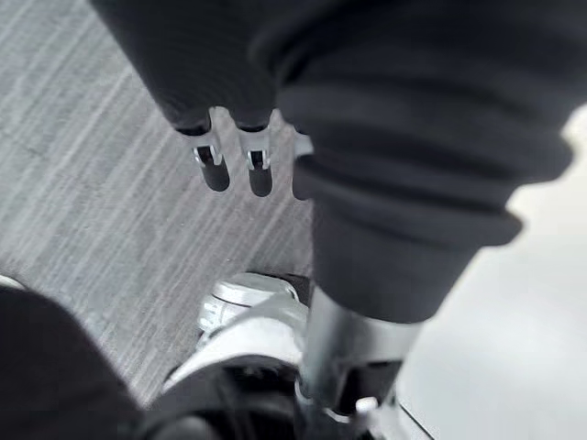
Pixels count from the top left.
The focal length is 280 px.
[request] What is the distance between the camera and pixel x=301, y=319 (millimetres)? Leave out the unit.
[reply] 216
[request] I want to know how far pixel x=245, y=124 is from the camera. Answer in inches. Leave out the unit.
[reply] 5
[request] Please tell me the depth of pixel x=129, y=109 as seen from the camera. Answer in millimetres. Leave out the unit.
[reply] 663
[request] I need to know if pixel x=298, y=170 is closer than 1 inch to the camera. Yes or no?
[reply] no
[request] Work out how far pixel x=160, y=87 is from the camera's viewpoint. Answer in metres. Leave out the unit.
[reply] 0.08
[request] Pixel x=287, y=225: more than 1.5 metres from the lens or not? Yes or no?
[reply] no
